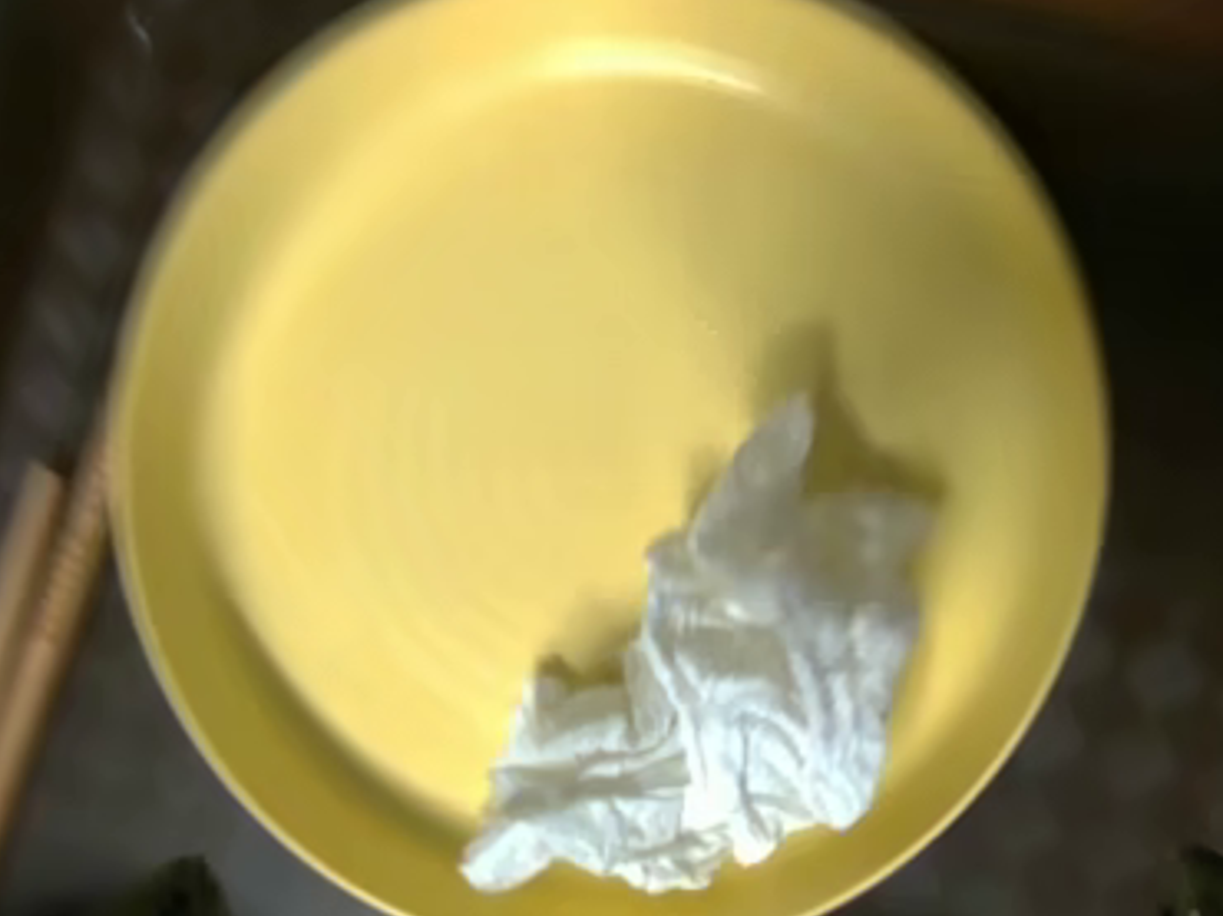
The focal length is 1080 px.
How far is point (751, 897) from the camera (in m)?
0.203
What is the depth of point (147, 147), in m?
0.230
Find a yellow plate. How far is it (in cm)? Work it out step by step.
Pixel: (609, 196)
Opposite edges: (114, 462), (1105, 462)
Span in the image = 1105 - 114 = 991 px
Real span ~ 19.0 cm
Distance = focal length * real span / span in the image = 1080 * 19.0 / 991 = 20.7 cm
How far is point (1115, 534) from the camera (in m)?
0.205
